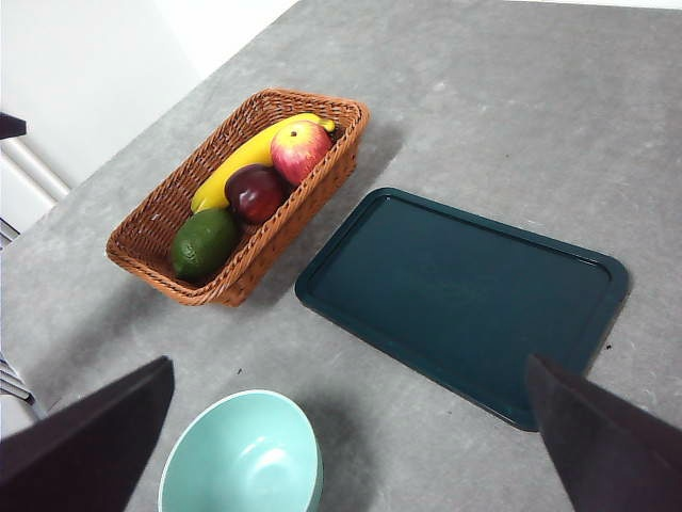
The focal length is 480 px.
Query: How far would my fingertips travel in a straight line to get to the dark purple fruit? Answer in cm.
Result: roughly 41.4 centimeters
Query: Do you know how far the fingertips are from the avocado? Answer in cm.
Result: About 40.0 centimeters from the avocado.
